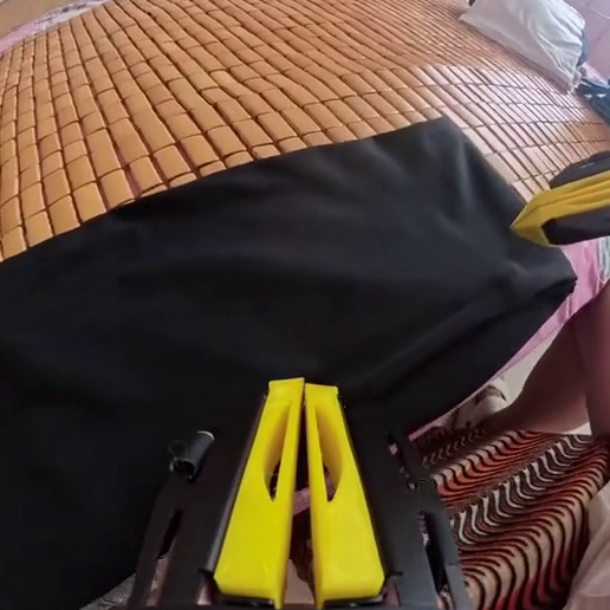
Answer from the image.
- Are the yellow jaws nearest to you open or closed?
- They are closed, or very nearly so.
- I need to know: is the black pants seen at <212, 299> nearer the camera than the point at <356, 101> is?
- Yes
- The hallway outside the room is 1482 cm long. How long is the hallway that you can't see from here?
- 1482 cm
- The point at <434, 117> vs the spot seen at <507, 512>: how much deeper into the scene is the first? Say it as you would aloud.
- Eleven centimetres
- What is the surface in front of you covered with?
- A mat of small tan tiles
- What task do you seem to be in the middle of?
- I seem to be folding or straightening a piece of black clothing.
